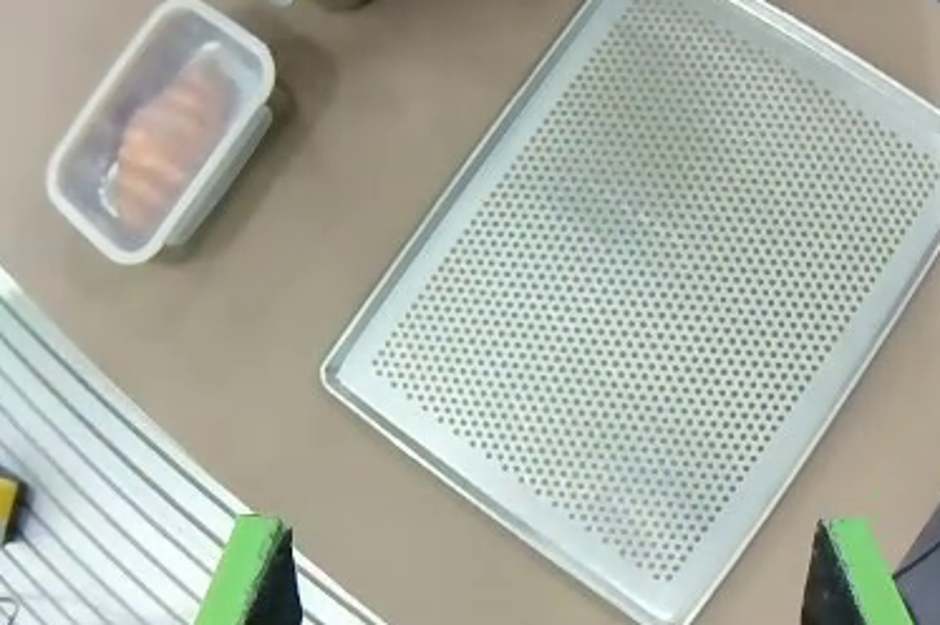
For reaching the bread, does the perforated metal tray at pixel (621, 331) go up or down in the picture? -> up
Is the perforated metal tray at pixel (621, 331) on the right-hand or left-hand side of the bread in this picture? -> right
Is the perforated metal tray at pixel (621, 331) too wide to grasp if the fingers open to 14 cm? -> Yes
